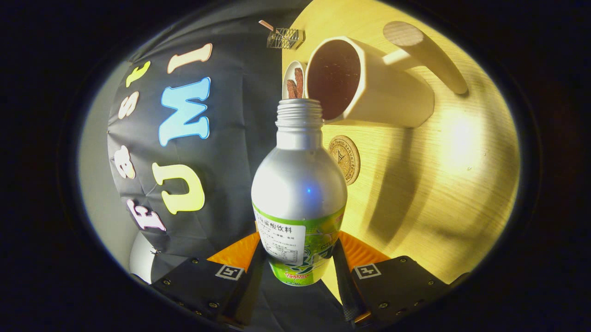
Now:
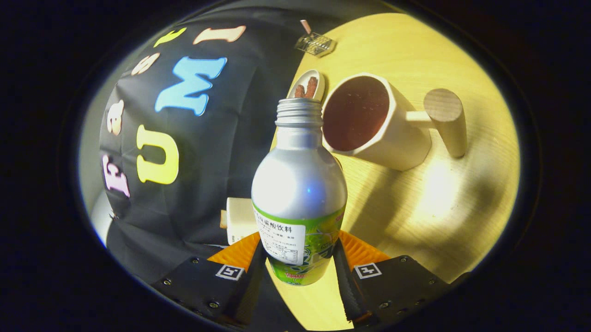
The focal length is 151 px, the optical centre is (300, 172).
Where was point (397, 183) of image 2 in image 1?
[414, 142]
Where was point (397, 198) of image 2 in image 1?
[419, 158]
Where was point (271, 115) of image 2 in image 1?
[274, 118]
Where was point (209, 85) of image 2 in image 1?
[204, 106]
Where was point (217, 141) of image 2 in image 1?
[232, 156]
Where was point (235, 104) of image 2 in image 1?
[236, 117]
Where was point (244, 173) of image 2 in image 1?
hidden
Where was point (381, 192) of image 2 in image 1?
[402, 157]
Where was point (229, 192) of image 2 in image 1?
hidden
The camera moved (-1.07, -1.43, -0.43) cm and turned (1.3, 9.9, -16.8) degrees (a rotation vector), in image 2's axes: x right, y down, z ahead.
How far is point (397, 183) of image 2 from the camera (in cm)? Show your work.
In image 1: (414, 142)
Lens distortion: too large to triangulate
Depth ≈ 16.3 cm
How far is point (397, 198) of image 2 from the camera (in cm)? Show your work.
In image 1: (419, 158)
Lens distortion: too large to triangulate
Depth ≈ 16.1 cm
